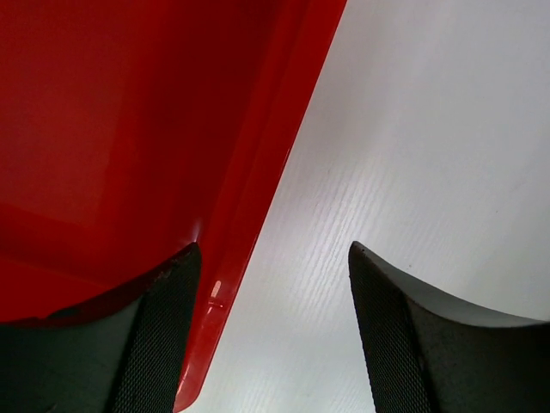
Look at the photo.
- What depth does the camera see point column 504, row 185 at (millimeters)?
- The camera is 229mm from point column 504, row 185.
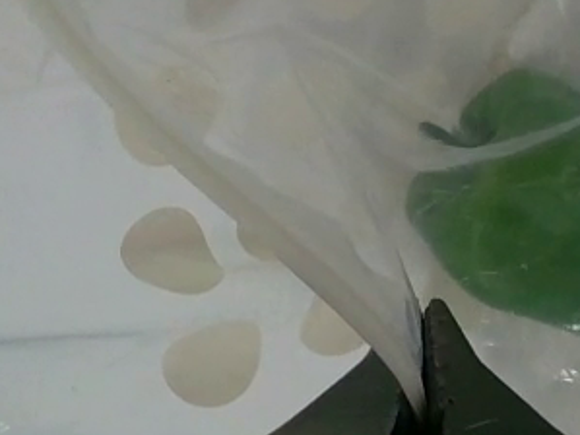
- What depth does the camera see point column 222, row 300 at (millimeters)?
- The camera is 370mm from point column 222, row 300.
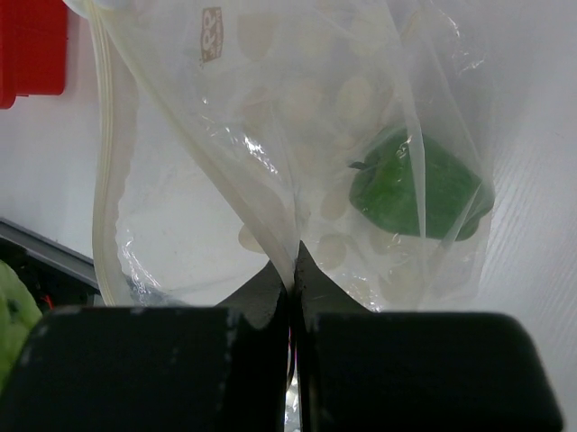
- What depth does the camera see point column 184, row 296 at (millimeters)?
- The camera is 402mm from point column 184, row 296.
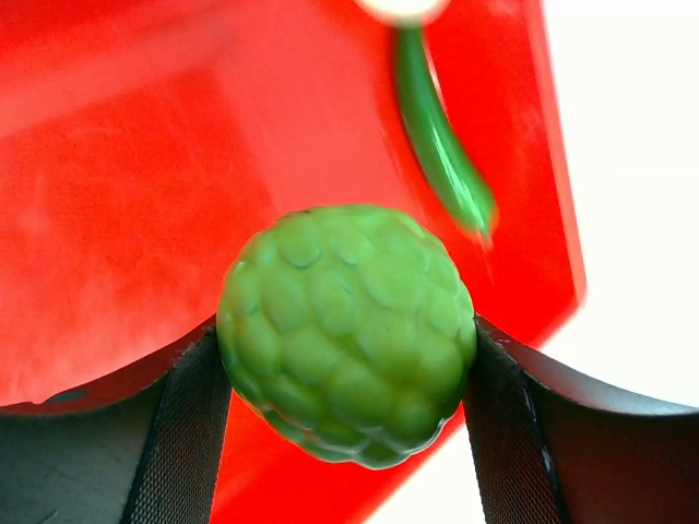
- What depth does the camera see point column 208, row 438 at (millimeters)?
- The camera is 111mm from point column 208, row 438.
